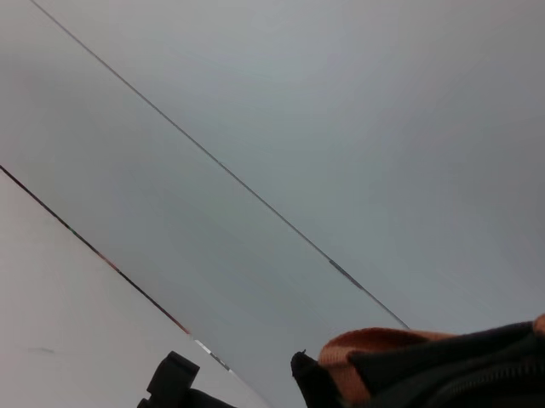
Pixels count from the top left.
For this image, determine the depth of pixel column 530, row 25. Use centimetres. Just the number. 33.5
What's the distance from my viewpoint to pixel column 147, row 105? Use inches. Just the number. 23.5
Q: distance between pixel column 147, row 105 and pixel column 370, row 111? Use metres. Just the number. 0.279
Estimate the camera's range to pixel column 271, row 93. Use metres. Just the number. 0.487
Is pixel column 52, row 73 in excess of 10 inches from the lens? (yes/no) Yes
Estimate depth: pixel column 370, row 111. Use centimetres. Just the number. 44.0
